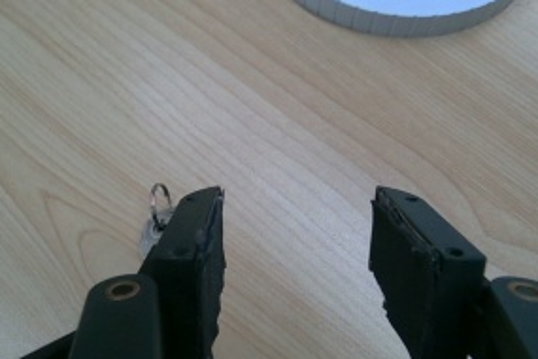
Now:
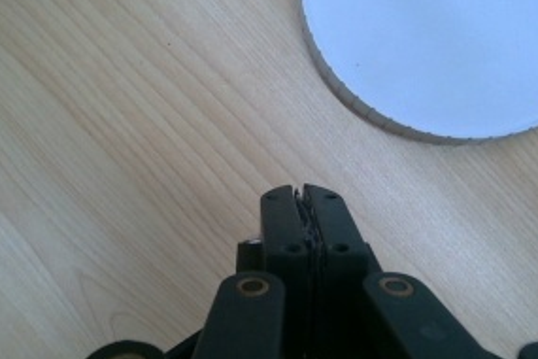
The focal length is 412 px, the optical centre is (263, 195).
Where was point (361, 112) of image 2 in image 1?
[329, 15]
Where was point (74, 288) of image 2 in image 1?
[37, 210]
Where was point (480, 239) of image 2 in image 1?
[467, 114]
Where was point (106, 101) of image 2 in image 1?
[80, 32]
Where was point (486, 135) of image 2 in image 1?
[449, 12]
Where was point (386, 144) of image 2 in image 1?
[357, 42]
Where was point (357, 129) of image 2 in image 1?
[327, 32]
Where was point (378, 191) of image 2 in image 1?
[356, 82]
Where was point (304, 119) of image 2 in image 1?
[275, 29]
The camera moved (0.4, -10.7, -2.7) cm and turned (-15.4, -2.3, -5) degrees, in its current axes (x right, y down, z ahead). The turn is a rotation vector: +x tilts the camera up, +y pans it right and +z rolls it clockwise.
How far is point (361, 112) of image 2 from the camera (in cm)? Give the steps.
Same point in image 1: (329, 15)
Lens distortion: small
With the camera's turn undone = (329, 15) rotated by (15.4, 2.3, 5) degrees = (383, -132)
Shift in y = -132 - 112 = -244 px
Pixels from centre = -132 - 195 = -327 px
Depth = (focal length * move down - pixels from centre * move ahead) / shift = (412 * (-10.7) - (-327) * (-2.7)) / (-244) = (-4408.4 - 882.9) / (-244) = -5291.3 / (-244) = 21.7 cm
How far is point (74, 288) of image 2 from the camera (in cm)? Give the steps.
Same point in image 1: (37, 210)
Lens distortion: small
With the camera's turn undone = (37, 210) rotated by (15.4, 2.3, 5) degrees = (56, 79)
Shift in y = 79 - 288 = -209 px
Pixels from centre = 79 - 195 = -116 px
Depth = (focal length * move down - pixels from centre * move ahead) / shift = (412 * (-10.7) - (-116) * (-2.7)) / (-209) = (-4408.4 - 313.2) / (-209) = -4721.6 / (-209) = 22.6 cm
